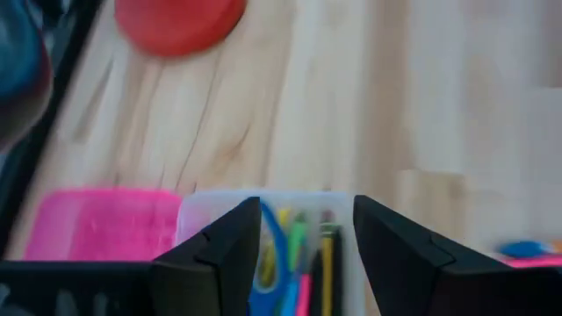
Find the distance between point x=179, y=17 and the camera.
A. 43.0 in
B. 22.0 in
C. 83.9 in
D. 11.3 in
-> D. 11.3 in
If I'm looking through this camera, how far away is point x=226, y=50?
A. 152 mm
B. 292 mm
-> B. 292 mm
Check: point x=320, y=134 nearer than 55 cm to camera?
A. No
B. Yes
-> B. Yes
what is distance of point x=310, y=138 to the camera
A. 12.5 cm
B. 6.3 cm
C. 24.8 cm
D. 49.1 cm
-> C. 24.8 cm
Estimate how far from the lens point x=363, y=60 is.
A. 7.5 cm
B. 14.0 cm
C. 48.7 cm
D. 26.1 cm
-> D. 26.1 cm
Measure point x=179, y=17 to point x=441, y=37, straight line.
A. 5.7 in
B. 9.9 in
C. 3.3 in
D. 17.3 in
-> B. 9.9 in
